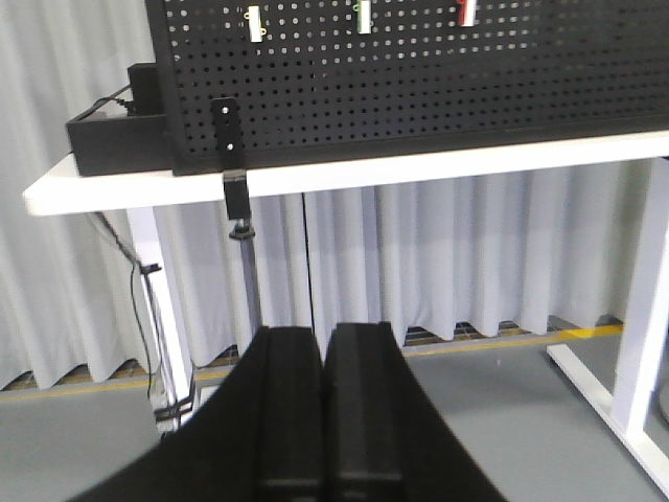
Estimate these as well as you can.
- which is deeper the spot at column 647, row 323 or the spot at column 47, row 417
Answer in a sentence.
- Ranking the spot at column 647, row 323 and the spot at column 47, row 417 by depth, the farther comes out as the spot at column 47, row 417.
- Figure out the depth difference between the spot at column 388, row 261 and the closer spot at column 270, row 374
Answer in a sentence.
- How much farther the spot at column 388, row 261 is than the spot at column 270, row 374 from the camera: 141.8 centimeters.
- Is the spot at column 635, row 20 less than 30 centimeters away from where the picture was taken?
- No.
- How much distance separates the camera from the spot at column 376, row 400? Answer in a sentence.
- The camera depth at the spot at column 376, row 400 is 8.8 centimeters.
